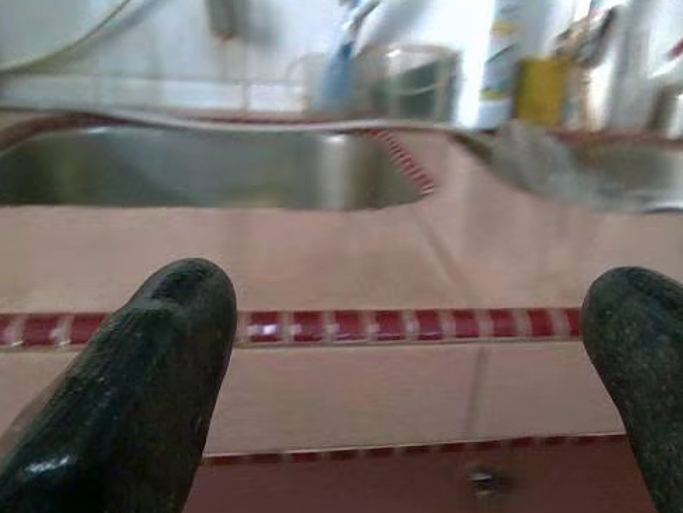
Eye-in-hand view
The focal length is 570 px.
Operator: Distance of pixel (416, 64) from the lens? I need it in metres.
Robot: roughly 0.667 m
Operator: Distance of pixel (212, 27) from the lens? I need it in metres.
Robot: roughly 0.661 m
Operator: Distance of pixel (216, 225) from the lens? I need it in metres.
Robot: roughly 0.373 m
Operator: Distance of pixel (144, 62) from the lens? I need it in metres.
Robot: roughly 0.731 m
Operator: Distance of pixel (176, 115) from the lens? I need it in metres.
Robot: roughly 0.694 m
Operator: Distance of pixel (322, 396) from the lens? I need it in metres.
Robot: roughly 0.278 m
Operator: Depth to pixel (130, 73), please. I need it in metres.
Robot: roughly 0.734 m
